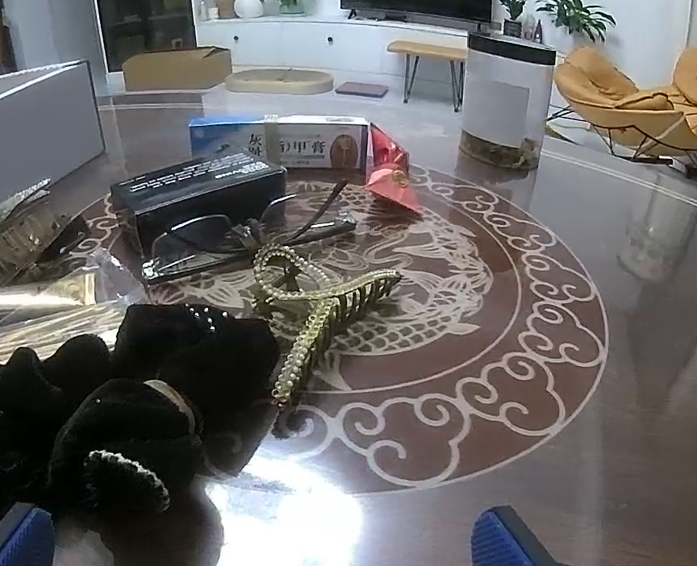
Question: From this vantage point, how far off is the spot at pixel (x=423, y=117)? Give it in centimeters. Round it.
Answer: 57 centimetres

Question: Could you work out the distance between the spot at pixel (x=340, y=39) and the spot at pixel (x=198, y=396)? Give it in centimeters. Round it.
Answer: 297 centimetres

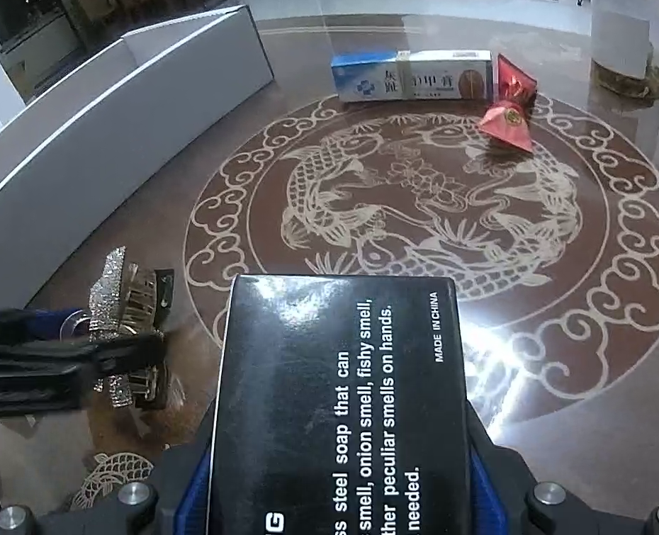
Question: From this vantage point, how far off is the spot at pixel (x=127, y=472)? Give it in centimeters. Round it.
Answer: 20 centimetres

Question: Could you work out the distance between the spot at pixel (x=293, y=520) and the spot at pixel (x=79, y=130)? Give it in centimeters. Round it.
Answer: 38 centimetres

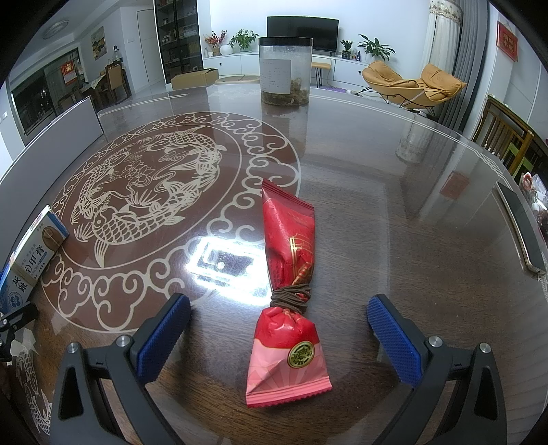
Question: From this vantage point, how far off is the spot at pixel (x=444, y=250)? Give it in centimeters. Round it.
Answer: 13 centimetres

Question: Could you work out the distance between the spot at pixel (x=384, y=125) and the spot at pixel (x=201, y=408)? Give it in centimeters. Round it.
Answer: 38 centimetres

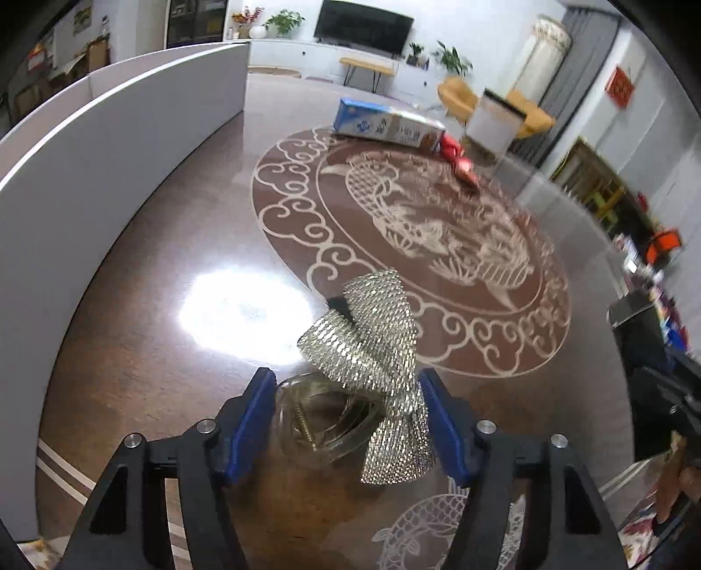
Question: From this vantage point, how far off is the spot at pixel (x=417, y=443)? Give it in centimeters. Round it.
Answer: 10 centimetres

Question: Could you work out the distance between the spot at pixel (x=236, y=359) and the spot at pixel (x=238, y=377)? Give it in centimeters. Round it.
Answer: 1 centimetre

